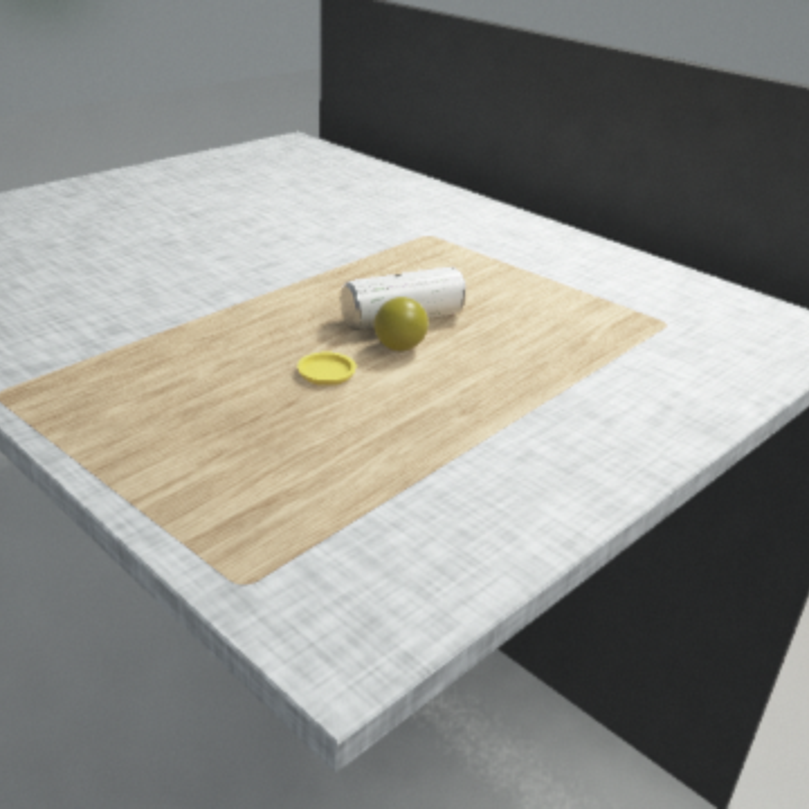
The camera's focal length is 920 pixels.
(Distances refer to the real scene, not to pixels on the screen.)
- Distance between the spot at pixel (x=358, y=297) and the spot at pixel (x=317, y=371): 4.1 in
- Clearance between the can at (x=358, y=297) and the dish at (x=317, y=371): 2.2 in
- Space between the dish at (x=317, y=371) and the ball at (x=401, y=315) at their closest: 1.6 in
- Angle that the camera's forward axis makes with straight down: 59 degrees
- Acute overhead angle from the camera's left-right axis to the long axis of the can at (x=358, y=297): 25 degrees
